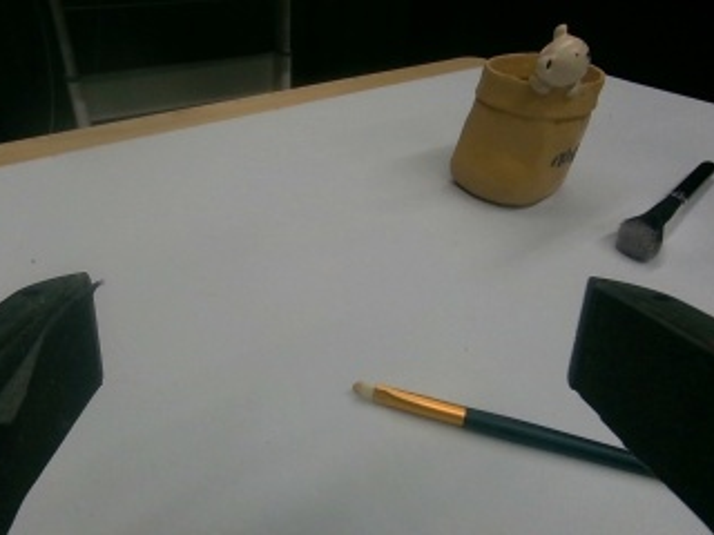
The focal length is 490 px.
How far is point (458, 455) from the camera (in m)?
0.18
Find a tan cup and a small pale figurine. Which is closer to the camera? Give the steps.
Tan cup: pixel (525, 125), depth ≈ 28.9 cm
Small pale figurine: pixel (561, 65), depth ≈ 25.9 cm
Depths: 25.9 < 28.9
Closer to the camera: small pale figurine
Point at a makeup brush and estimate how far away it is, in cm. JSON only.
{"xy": [641, 228], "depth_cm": 27.2}
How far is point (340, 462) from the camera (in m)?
0.18
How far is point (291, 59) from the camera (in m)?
1.80
